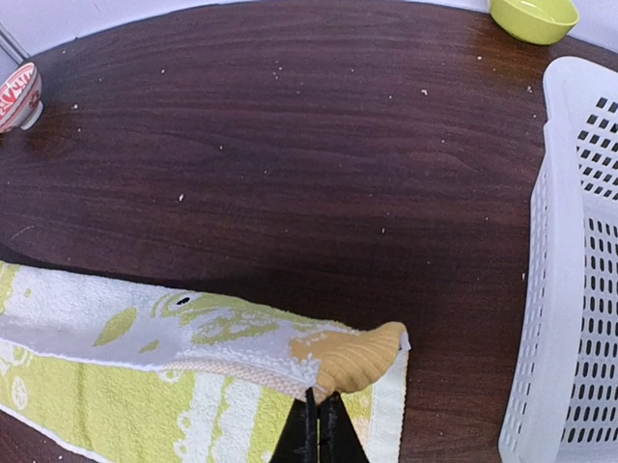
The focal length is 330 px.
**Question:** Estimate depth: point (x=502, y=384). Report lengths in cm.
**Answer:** 17.3 centimeters.

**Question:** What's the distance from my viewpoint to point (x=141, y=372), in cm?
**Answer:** 20.0 centimeters.

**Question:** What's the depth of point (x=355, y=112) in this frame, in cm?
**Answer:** 25.8 centimeters.

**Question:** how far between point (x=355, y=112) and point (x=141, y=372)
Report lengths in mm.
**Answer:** 264 millimeters.

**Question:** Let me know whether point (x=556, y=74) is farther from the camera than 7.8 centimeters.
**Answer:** Yes.

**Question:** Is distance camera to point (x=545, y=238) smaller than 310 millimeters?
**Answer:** Yes.

